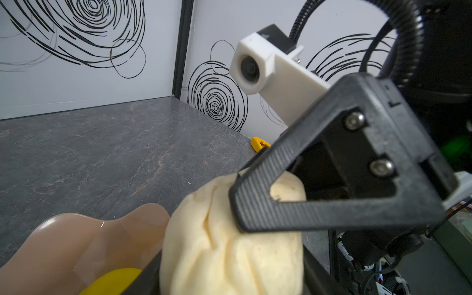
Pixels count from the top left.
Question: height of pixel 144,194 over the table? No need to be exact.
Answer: 0 cm

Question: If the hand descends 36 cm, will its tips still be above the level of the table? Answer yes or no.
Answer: no

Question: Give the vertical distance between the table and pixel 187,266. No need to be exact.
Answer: 21 cm

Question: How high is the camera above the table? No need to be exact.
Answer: 27 cm

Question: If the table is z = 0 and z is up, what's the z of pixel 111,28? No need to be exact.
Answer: 19 cm

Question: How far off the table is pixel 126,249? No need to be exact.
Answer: 3 cm

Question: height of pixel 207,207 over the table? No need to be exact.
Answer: 22 cm

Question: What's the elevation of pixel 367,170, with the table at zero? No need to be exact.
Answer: 25 cm

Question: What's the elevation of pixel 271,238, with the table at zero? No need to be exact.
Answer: 22 cm

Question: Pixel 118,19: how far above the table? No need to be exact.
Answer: 22 cm

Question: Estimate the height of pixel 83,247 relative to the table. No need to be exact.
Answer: 4 cm

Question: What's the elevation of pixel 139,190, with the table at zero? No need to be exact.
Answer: 0 cm

